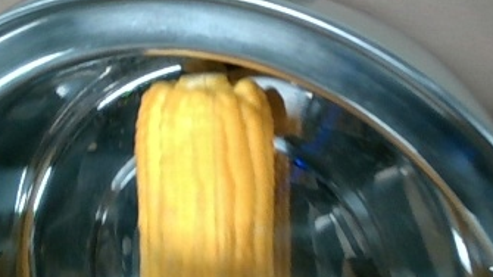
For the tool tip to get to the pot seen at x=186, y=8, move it 0.2 cm to the right, 7.5 cm up and 1.0 cm back.
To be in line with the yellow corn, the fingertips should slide 0.8 cm to the right.
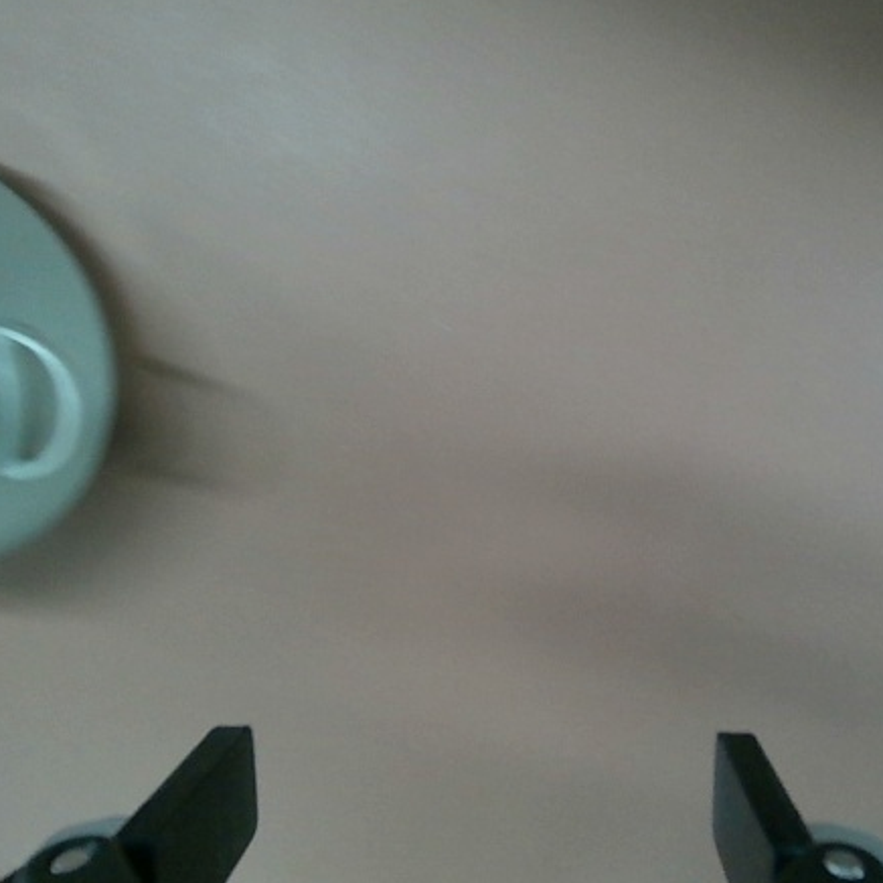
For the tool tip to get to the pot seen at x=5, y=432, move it 23.9 cm to the left, 5.1 cm up and 20.9 cm forward.
